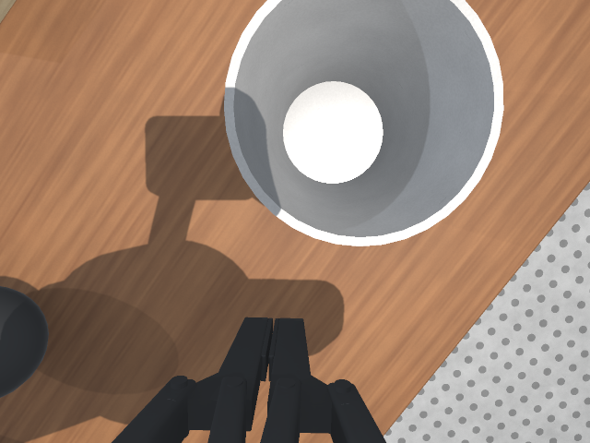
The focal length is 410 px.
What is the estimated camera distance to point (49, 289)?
0.795ft

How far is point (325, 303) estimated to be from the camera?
0.244 m

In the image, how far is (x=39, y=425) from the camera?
0.254 m

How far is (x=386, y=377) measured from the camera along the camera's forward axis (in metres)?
0.251

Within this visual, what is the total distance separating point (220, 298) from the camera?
24.4cm

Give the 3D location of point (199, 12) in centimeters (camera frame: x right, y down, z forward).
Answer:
(-5.1, -11.2, 22.2)

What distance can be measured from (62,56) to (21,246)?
0.110 meters

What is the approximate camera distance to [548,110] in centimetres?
23.0

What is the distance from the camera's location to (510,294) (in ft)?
3.099

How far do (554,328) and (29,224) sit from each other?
107.1cm

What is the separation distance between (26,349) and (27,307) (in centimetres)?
2.1

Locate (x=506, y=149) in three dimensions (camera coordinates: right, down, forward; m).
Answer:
(0.120, -0.040, 0.233)

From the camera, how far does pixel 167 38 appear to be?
22.4 cm
